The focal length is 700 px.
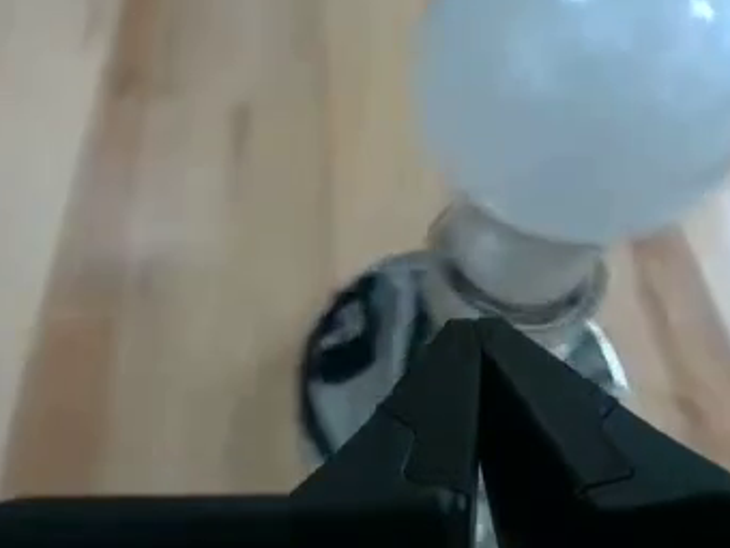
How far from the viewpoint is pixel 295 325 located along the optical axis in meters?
0.23

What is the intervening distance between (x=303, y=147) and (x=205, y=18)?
0.302 ft

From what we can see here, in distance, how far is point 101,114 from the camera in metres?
0.28

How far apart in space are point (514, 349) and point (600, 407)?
1.9 cm

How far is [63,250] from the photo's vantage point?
0.24 metres

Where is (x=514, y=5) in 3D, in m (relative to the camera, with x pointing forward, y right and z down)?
(0.107, 0.024, -0.043)

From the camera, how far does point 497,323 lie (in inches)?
4.01

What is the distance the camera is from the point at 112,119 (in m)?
0.28

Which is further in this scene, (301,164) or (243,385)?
(301,164)

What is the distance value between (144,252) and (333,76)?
115 mm

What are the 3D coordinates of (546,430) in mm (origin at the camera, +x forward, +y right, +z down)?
(70, 18, 16)

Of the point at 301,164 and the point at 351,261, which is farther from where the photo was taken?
the point at 301,164

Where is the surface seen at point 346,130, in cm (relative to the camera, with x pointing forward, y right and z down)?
(28.2, -0.7, -5.8)

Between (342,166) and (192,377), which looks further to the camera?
(342,166)

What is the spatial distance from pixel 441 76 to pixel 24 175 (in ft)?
0.63

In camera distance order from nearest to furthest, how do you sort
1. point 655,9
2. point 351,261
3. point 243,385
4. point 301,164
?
point 655,9 < point 243,385 < point 351,261 < point 301,164

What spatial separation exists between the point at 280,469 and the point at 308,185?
0.350 feet

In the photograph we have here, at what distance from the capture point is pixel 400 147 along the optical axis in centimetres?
27.8

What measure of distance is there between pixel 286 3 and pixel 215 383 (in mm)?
196

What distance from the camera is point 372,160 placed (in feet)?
0.90

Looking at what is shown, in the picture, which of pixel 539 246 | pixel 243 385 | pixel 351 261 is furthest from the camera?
pixel 351 261

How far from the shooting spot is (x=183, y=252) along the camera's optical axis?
0.24 metres

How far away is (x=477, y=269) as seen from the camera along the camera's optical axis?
131mm
